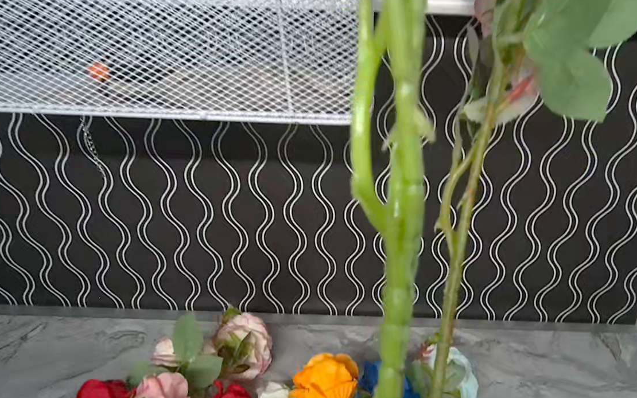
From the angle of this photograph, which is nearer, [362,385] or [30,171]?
[362,385]

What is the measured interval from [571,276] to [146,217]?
60.5 cm

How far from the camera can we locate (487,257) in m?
0.510

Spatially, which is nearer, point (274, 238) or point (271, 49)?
point (271, 49)

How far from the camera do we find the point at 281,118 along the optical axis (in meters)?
0.335

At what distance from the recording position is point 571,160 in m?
0.435

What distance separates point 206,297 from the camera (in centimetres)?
61.3

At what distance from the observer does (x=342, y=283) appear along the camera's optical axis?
0.565 meters

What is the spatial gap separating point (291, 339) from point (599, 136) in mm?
463

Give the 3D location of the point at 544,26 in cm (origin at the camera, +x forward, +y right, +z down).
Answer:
(13.1, 8.1, -5.8)

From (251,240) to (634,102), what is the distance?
50.8cm

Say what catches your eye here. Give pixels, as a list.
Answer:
- white mesh basket (110,27)

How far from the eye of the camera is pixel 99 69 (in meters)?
0.344

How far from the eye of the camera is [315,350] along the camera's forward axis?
50.8 centimetres

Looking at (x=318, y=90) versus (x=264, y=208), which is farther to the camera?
(x=264, y=208)

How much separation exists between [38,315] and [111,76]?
1.496 feet

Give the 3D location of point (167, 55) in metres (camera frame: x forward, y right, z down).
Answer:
(0.335, -0.112, -0.102)

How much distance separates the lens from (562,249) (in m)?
0.484
